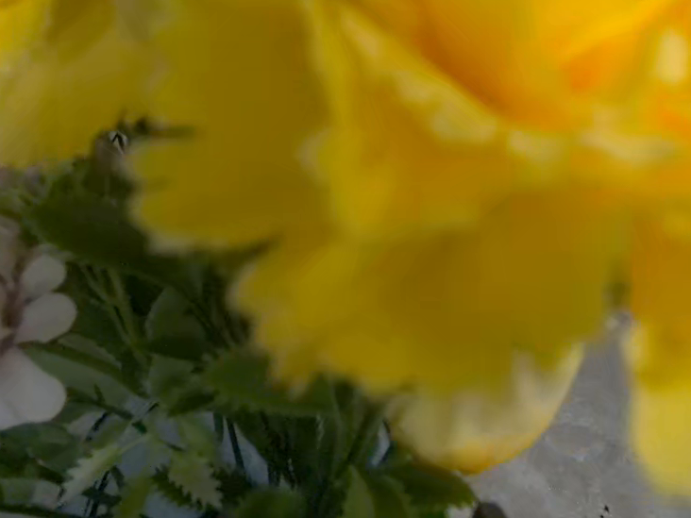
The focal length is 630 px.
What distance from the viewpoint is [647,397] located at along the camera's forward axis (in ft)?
0.17

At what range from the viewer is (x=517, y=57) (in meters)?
0.05

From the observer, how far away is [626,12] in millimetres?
52

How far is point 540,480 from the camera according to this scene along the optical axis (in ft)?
1.23
